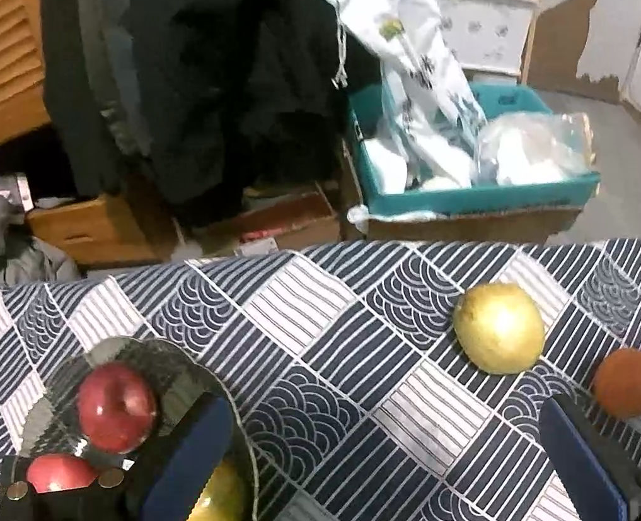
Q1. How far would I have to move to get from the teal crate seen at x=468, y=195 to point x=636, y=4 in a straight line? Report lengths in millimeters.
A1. Around 1601 millimetres.

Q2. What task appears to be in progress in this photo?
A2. The gripper appears to be sorting or moving fruit between the table and a clear bowl.

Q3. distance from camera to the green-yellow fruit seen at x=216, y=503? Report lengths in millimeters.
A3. Around 195 millimetres.

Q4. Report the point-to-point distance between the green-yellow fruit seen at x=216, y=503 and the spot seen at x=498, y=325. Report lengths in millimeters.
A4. Around 227 millimetres.

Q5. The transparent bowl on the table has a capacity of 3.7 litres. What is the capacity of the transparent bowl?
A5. The transparent bowl has a capacity of 3.7 litres.

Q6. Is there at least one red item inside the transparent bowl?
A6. Yes, there is.

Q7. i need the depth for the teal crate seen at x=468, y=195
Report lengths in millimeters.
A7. Around 454 millimetres.

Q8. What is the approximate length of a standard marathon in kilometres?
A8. Approximately 42.2 kilometres.

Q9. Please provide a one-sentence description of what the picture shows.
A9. A two-fingered gripper is positioned above a table with a geometric-patterned cloth, on which there are round fruit-like objects and a transparent bowl, with dark clothing and a container of plastic bags in the background.

